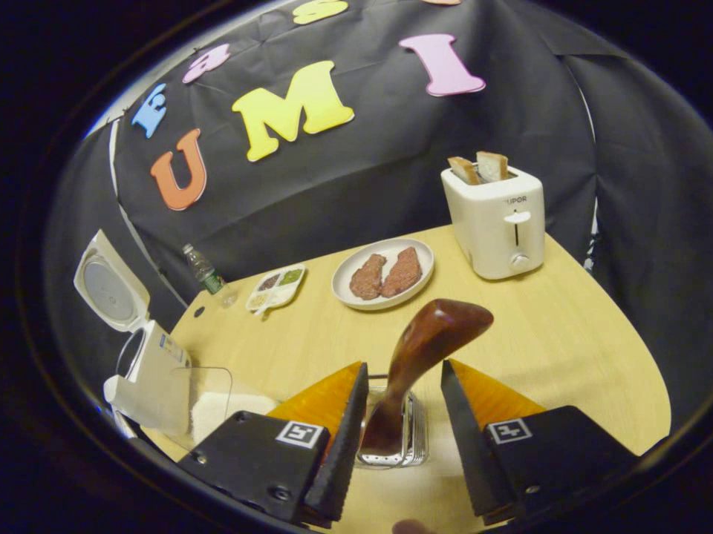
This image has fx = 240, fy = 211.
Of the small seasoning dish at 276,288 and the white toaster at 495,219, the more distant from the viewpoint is the small seasoning dish.
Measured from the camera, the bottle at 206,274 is 23 inches away.
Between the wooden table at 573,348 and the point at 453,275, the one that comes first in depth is the wooden table at 573,348.
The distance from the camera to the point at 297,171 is 26 inches.
